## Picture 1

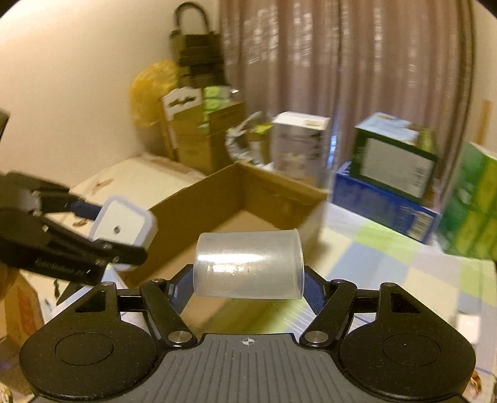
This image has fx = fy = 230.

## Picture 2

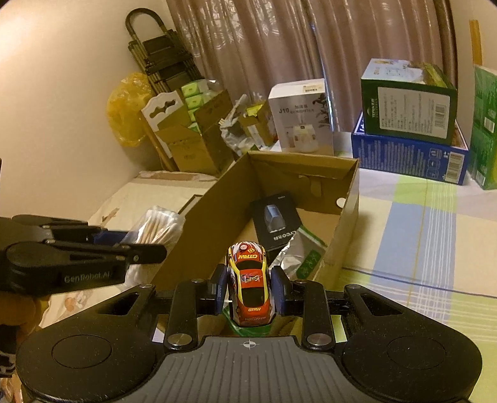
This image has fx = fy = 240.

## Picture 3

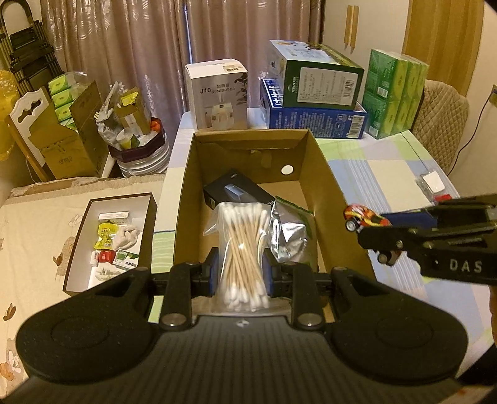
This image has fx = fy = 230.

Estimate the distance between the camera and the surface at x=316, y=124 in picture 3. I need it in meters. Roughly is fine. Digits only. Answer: 0.6
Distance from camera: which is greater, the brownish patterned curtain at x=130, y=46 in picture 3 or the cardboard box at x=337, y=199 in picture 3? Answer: brownish patterned curtain
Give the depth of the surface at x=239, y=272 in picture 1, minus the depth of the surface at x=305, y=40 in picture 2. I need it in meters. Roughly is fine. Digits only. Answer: -1.0
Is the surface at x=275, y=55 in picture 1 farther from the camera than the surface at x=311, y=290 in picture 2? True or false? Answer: True.
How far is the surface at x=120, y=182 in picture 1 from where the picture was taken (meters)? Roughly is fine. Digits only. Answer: 1.3
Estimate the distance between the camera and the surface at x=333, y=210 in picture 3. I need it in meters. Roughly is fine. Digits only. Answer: 0.3
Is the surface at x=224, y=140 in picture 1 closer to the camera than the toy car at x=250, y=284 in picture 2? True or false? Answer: False.
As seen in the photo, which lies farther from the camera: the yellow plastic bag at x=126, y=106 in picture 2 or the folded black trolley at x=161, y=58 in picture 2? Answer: folded black trolley
